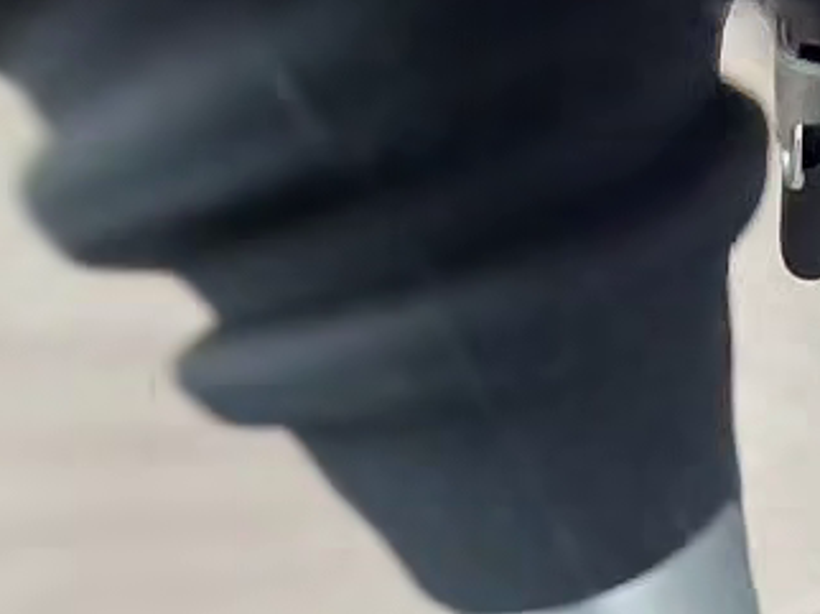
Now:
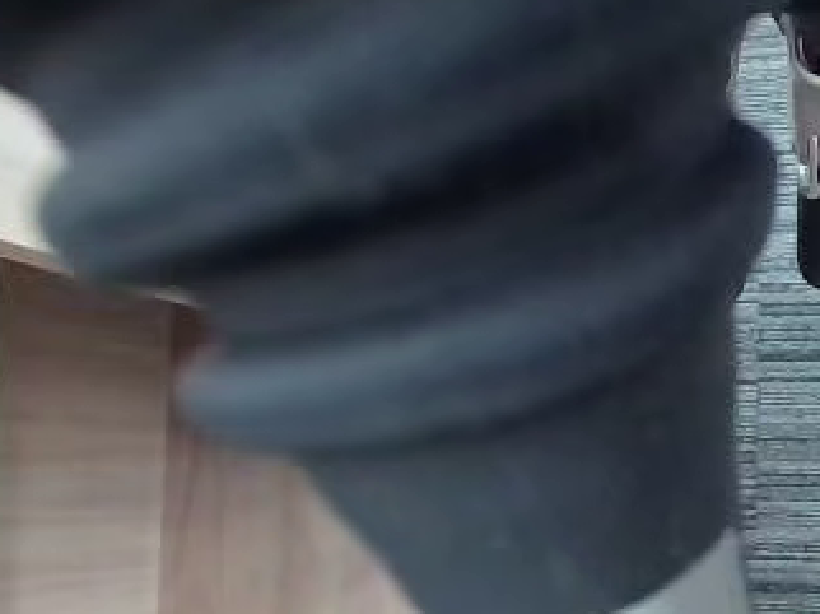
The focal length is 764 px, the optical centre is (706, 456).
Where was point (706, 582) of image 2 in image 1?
on the gripper
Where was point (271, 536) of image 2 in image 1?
out of view
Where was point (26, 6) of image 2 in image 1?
on the gripper
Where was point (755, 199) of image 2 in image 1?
on the gripper
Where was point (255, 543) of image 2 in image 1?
out of view
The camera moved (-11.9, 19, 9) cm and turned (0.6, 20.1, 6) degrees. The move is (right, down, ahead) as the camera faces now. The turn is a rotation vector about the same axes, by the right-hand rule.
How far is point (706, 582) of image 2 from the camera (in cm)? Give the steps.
Same point in image 1: it moves with the camera, so can't triangulate
Depth by eye ≈ 6.8 cm
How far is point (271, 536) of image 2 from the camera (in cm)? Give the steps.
Same point in image 1: out of view, so can't triangulate
Depth by eye ≈ 57.7 cm
